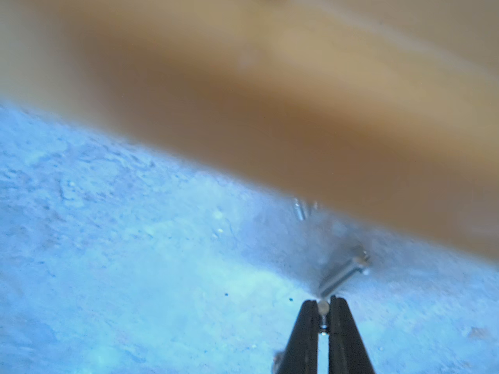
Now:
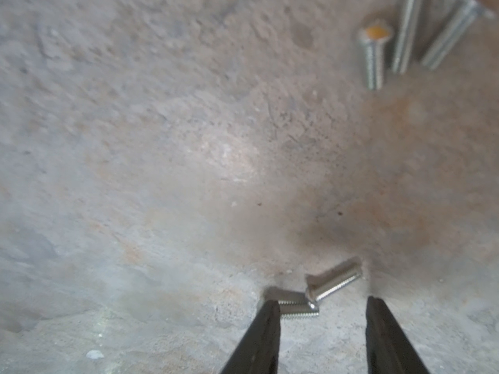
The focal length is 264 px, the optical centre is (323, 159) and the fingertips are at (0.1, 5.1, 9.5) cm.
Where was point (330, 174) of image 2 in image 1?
[280, 271]
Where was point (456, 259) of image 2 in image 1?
[389, 331]
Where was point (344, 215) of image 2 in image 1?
[294, 301]
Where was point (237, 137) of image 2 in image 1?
[207, 247]
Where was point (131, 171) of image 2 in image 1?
[123, 273]
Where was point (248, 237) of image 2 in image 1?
[219, 320]
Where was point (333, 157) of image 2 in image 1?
[281, 259]
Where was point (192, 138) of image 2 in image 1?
[172, 249]
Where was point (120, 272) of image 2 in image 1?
[110, 352]
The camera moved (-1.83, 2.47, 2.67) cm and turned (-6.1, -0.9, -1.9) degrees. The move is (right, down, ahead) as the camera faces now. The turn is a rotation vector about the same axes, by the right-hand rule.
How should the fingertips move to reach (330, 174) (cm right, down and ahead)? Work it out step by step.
Match in image 1: (280, 271)
Lens distortion: small, but non-square pixels can throw off triangulation
Estimated depth ~ 8.0 cm
Right of the camera = (x - centre x) * depth / focal length = (330 - 323) * 8.0 / 264 = 0.2 cm
Down from the camera = (y - centre y) * depth / focal length = (174 - 159) * 8.0 / 264 = 0.5 cm
From the fingertips = (right, down, depth) - fingertips = (0.2, 0.5, 8.0) - (0.1, 5.1, 9.5) = (0.1, -4.6, -1.5) cm
Between the fingers? no
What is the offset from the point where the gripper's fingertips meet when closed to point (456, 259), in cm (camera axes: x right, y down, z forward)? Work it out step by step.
Match in image 1: (389, 331)
Lens distortion: small
Corrected for the turn = (389, 331) rotated by (6.1, 0.9, 1.9) degrees = (384, 296)
Parallax in x = 384 - 456 = -72 px
Pixels from centre = 384 - 323 = 61 px
Depth = (focal length * move right - pixels from centre * move ahead) / parallax = (264 * (-1.83) - 61 * 2.67) / (-72) = (-483.12 - 162.87) / (-72) = -645.99 / (-72) = 9.0 cm
Right of the camera ~ 4.5 cm
Down from the camera ~ 3.2 cm
From the fingertips = (right, down, depth) - fingertips = (4.5, 3.2, 9.0) - (0.1, 5.1, 9.5) = (4.4, -1.9, -0.5) cm
Between the fingers? no
